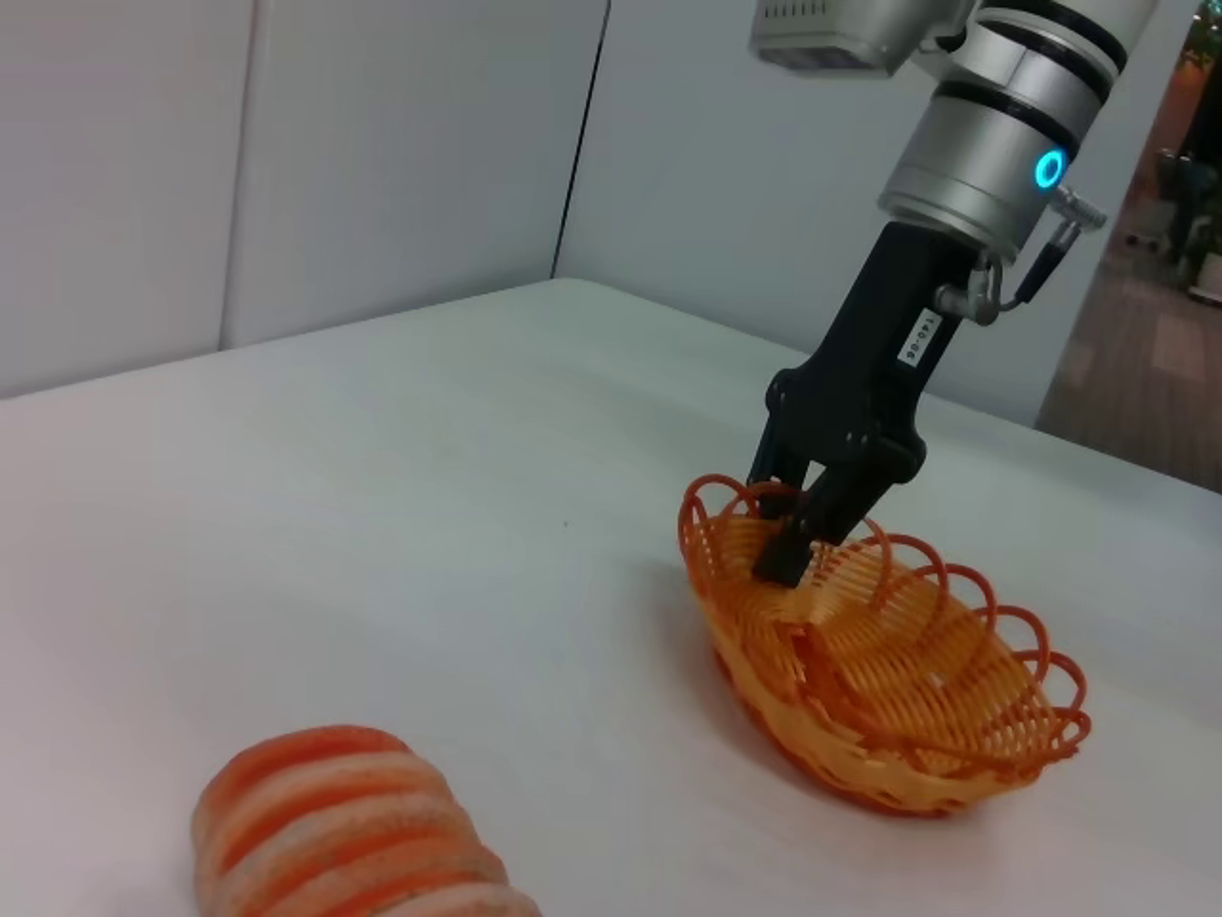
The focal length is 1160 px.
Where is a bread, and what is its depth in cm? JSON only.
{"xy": [346, 831], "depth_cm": 24.1}
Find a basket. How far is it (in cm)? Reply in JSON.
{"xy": [850, 742], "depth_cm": 34.4}
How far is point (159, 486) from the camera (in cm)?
44.3
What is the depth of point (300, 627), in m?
0.38
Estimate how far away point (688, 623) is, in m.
0.44
